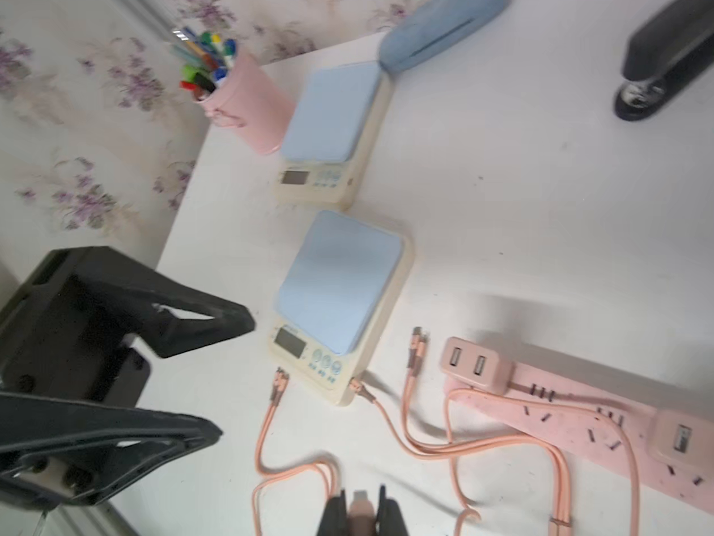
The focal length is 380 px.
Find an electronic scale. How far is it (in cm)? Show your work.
Position in the image: (341, 287)
Edge pixels: (300, 377), (369, 225)
Size in pixels = sqrt((369 - 300)**2 + (377 - 225)**2) = 167 px
Real size ~ 16.6 cm
Depth = focal length * real size / size in pixels = 380 * 16.6 / 167 = 37.8 cm
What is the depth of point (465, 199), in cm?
38.2
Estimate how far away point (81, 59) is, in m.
0.60
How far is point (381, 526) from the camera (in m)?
0.08
